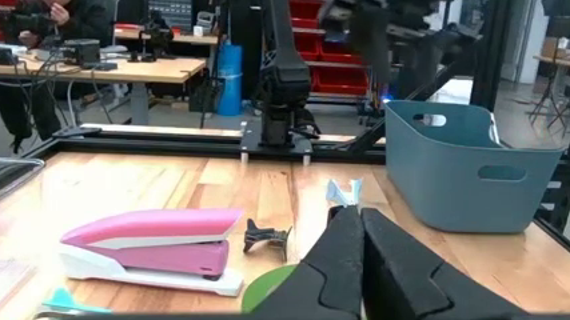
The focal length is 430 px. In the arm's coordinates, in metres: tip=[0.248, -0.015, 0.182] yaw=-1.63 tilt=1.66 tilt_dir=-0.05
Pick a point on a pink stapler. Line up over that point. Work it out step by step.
Pink stapler: at (151, 247)
Where the gripper would land: below the image
Offset right in the image ≈ -0.153 m
Offset up in the image ≈ 0.253 m
Image right, in the arm's axes = (cos(yaw), sin(yaw)) = (cos(-1.63), sin(-1.63)) = (-0.059, -0.998)
Image up, in the arm's axes = (-sin(yaw), cos(yaw)) = (0.998, -0.059)
Move = offset right × image right + offset up × image up = -0.153 × (-0.059, -0.998) + 0.253 × (0.998, -0.059) = (0.262, 0.138) m
New position = tip + move = (0.248, -0.015) + (0.262, 0.138) = (0.510, 0.123) m
Length of the move = √(0.262² + 0.138²) = 0.296 m
Lined up before moving (within 0.02 m)? 0.296 ≥ 0.02, so no
